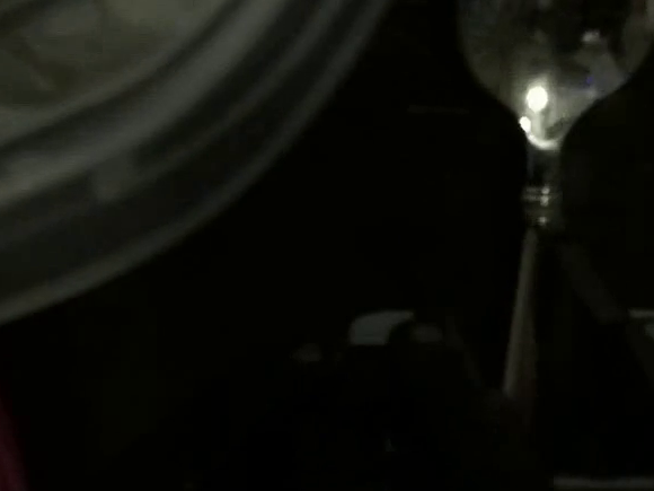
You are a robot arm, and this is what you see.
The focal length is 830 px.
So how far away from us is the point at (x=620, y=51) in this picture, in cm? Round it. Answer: It's 14 centimetres away.
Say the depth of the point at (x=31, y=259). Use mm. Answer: The depth is 79 millimetres.
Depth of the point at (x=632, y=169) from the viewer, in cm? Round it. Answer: 16 centimetres from the camera.
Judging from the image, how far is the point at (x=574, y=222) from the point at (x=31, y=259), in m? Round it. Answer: Just about 0.12 metres.
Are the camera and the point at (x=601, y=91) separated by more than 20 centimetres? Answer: no
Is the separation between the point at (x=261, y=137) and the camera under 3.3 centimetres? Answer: no
